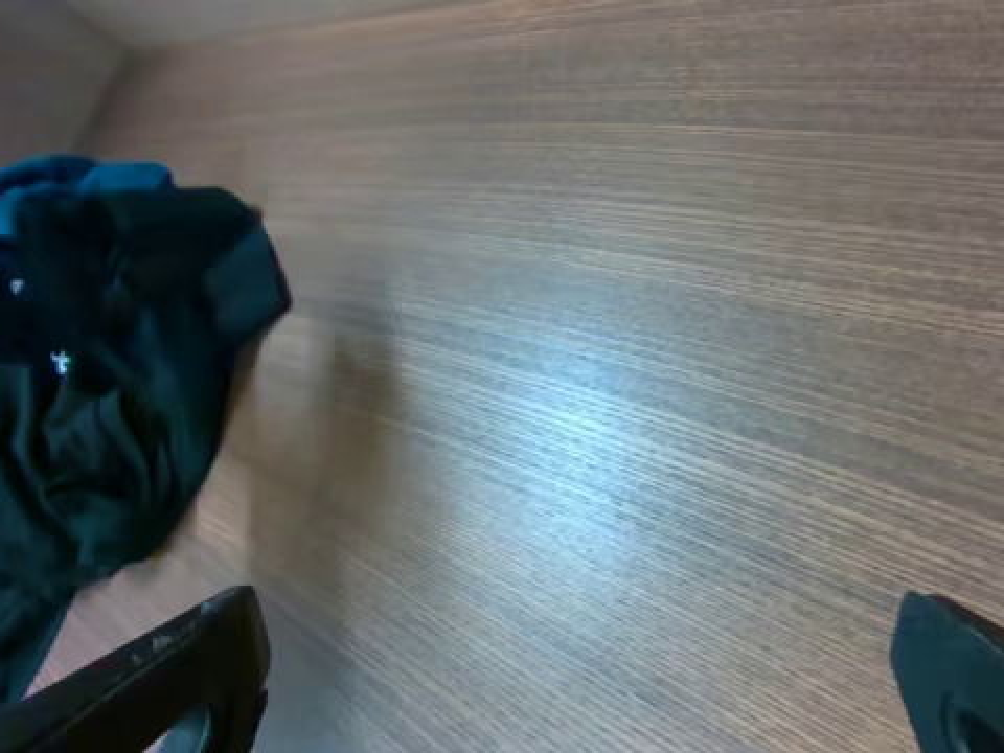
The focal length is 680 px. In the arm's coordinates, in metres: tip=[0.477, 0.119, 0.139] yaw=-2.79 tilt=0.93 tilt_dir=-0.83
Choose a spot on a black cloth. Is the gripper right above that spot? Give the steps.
Black cloth: pixel (153, 291)
Going straight down, the gripper lands at: (808, 648)
Error right in the image: about -0.376 m
Error up in the image: about 0.210 m
Image right, in the arm's axes = (cos(yaw), sin(yaw)) = (cos(-2.79), sin(-2.79)) = (-0.939, -0.344)
Image up, in the arm's axes = (-sin(yaw), cos(yaw)) = (0.344, -0.939)
Move = error right * image right + error up * image up = -0.376 * (-0.939, -0.344) + 0.210 * (0.344, -0.939) = (0.425, -0.068) m
Target = tip + move = (0.477, 0.119) + (0.425, -0.068) = (0.902, 0.051) m
Length of the move = sqrt(0.425^2 + (-0.068)^2) = 0.430 m
Lined up (within 0.02 m)? 0.430 >= 0.02, so no
